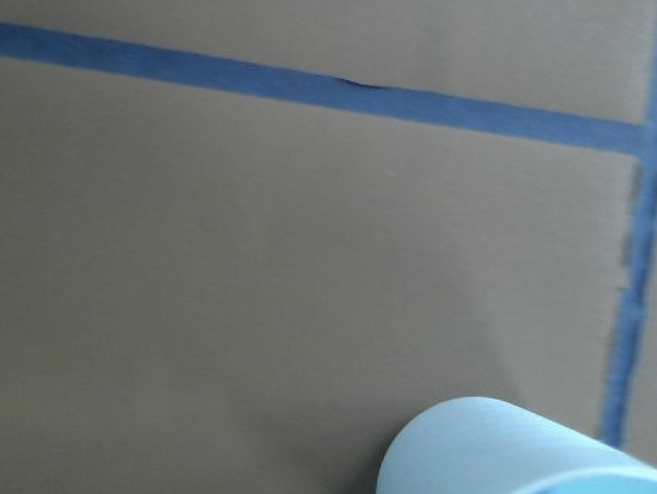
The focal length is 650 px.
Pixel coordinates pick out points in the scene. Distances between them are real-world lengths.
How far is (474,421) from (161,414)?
91mm

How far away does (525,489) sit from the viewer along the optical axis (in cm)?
13.8

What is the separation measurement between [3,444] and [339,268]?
109 millimetres

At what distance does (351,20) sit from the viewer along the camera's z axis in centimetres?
19.8

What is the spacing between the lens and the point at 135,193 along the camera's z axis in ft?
0.634

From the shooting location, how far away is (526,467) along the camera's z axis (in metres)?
0.146

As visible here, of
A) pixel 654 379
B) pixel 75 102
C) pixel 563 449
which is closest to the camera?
pixel 563 449

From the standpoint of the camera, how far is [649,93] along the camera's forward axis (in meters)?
0.208

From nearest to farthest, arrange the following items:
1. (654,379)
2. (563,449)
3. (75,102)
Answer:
(563,449), (75,102), (654,379)

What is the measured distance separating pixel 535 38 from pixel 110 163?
136 mm

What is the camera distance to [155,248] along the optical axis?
0.638 ft

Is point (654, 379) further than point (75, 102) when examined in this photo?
Yes

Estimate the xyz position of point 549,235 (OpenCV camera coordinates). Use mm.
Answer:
(70, -4, 206)

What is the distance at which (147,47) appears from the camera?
19.2 centimetres

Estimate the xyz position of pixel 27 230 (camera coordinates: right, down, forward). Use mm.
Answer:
(-87, -5, 191)

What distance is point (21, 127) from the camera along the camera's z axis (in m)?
0.190

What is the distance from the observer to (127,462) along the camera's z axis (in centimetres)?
19.5

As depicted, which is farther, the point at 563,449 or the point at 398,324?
the point at 398,324

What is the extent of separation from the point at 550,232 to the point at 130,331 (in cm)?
13.2

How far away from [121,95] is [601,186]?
0.151 metres

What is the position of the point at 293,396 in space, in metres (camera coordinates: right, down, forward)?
(-0.011, 0.045, 0.199)

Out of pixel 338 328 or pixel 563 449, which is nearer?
pixel 563 449

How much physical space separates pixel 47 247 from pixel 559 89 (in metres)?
0.163
